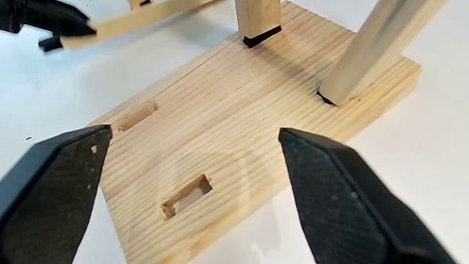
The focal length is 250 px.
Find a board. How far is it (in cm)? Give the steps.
Location: (195, 137)
Edges: (111, 215), (351, 32)
Span in pixels = sqrt((351 - 111)^2 + (215 - 32)^2) = 302 px
Physical span: about 23.2 cm
Depth = focal length * physical span / span in pixels = 250 * 23.2 / 302 = 19.2 cm
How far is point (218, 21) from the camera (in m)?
0.292
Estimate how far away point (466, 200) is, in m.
0.144
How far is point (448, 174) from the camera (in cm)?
15.4
